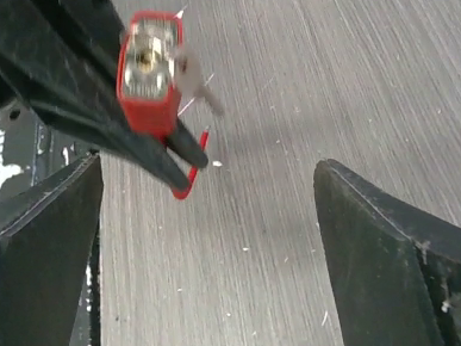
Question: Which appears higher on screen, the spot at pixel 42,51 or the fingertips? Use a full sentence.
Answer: In the frame, the spot at pixel 42,51 appears higher than the fingertips.

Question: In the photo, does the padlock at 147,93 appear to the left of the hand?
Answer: yes

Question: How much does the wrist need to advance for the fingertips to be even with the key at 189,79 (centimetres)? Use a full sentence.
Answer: The along-axis distance from the fingertips to the key at 189,79 works out to 3.2 centimetres.

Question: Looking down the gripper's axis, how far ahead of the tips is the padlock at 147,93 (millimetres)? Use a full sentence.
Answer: The approach depth from the fingertips to the padlock at 147,93 is about 19 millimetres.

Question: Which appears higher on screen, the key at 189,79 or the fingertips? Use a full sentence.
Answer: In the image, the key at 189,79 appears higher than the fingertips.

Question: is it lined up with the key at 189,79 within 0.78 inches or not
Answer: yes

